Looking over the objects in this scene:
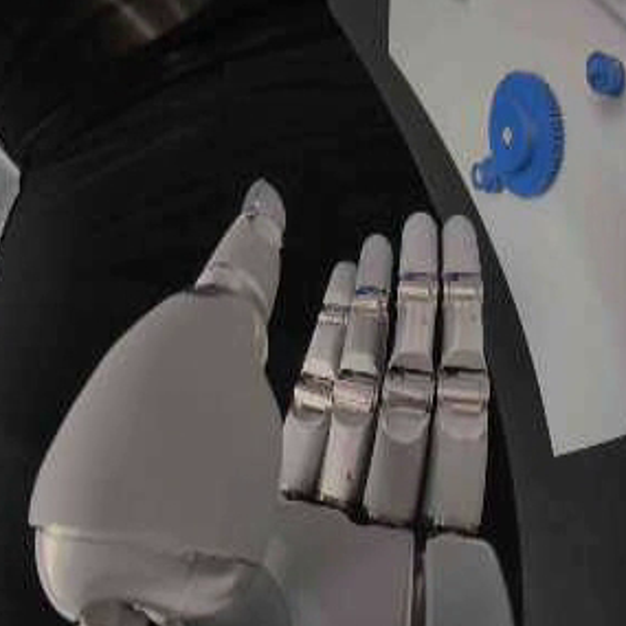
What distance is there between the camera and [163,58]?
1.009 m

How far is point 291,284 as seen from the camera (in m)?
0.721

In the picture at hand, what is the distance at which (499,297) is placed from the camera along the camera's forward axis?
21.6 cm

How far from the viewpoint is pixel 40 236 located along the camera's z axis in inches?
35.43

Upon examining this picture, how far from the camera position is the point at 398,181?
807mm

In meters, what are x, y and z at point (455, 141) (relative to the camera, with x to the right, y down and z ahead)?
(0.123, -0.113, 0.226)

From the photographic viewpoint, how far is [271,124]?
0.927 meters

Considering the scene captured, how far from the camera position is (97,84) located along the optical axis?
0.978 metres

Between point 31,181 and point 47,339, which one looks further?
point 31,181

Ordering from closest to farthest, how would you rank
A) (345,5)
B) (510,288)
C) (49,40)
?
(510,288)
(345,5)
(49,40)

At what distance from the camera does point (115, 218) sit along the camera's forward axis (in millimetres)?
867

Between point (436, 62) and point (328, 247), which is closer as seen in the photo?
point (436, 62)

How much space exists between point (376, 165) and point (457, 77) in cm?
66.4

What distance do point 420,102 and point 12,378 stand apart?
1.268 metres

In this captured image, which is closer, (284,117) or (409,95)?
(409,95)

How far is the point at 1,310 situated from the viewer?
792 millimetres

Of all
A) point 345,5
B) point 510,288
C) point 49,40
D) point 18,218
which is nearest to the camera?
point 510,288

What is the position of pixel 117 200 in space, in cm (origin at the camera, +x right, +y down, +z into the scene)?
(-69.1, -33.7, 89.4)

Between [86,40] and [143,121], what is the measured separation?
413 mm

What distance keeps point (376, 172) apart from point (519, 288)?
2.335 ft

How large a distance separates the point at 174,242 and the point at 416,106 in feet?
2.386

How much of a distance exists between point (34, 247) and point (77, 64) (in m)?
0.694

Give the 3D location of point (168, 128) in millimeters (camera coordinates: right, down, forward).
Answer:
(-545, -593, 995)
